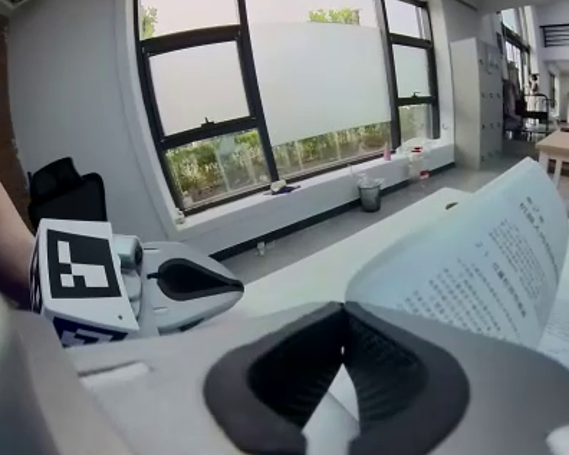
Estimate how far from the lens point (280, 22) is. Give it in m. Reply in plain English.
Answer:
The depth of point (280, 22) is 1.61 m.
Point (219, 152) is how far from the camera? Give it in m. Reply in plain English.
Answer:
In this image, the depth of point (219, 152) is roughly 2.01 m.
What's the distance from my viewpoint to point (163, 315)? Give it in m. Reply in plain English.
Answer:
Point (163, 315) sits 0.19 m from the camera.
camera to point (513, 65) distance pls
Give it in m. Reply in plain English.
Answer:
The camera's distance to point (513, 65) comes out to 1.77 m.
